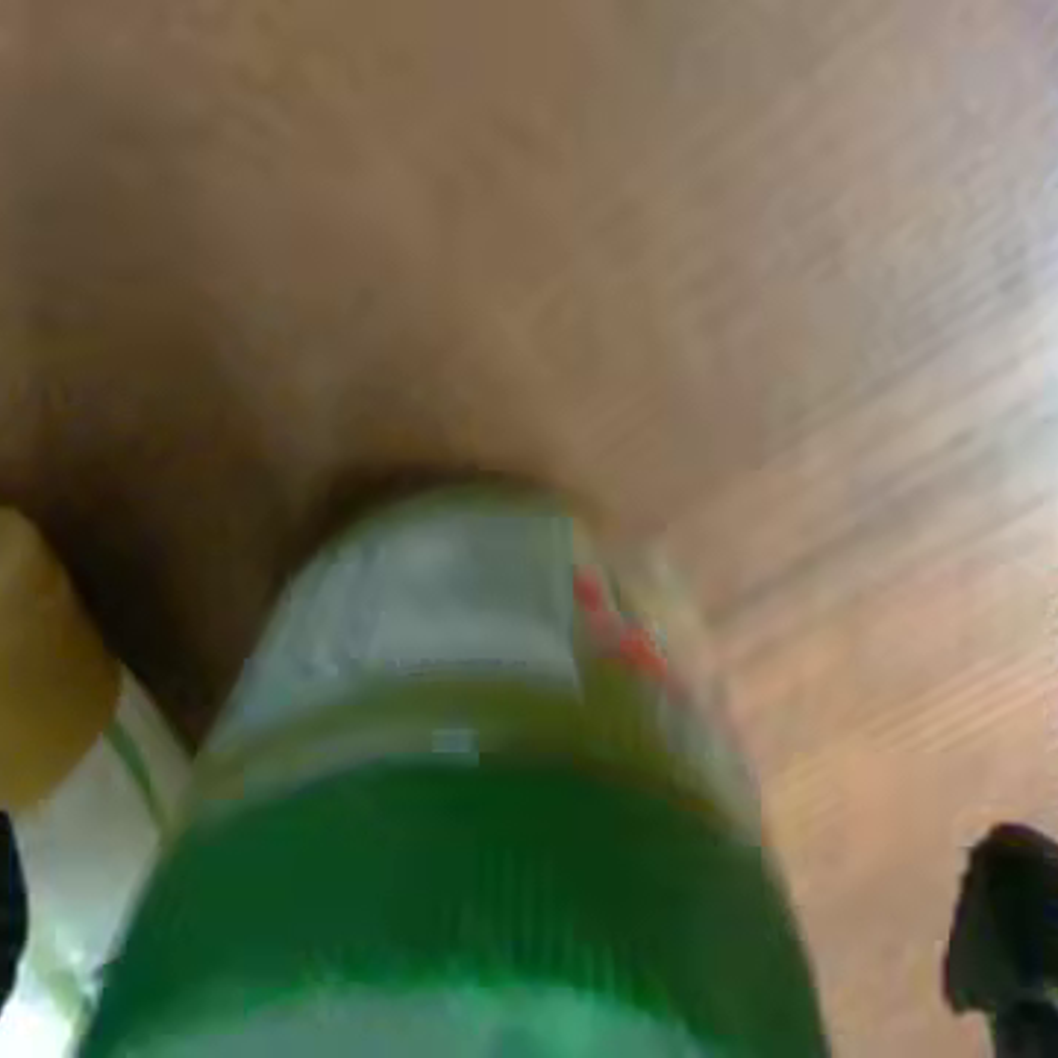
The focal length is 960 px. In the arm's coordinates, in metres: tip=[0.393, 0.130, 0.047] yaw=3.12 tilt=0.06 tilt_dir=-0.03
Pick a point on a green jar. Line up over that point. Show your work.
Green jar: at (465, 794)
Where the gripper would land: (492, 605)
Offset right in the image ~ 0.000 m
Offset up in the image ~ 0.016 m (measured parallel to the ground, though from here the point appears below the landing spot)
Image right, in the arm's axes = (cos(yaw), sin(yaw)) = (cos(3.12), sin(3.12)) = (-1.000, 0.022)
Image up, in the arm's axes = (-sin(yaw), cos(yaw)) = (-0.022, -1.000)
Move = offset right * image right + offset up * image up = 0.000 * (-1.000, 0.022) + 0.016 * (-0.022, -1.000) = (0.000, -0.016) m
New position = tip + move = (0.393, 0.130) + (0.000, -0.016) = (0.393, 0.114) m
Distance to move = sqrt(0.000**2 + (-0.016)**2) = 0.016 m
Lined up before moving (within 0.02 m)? 0.016 < 0.02, so yes
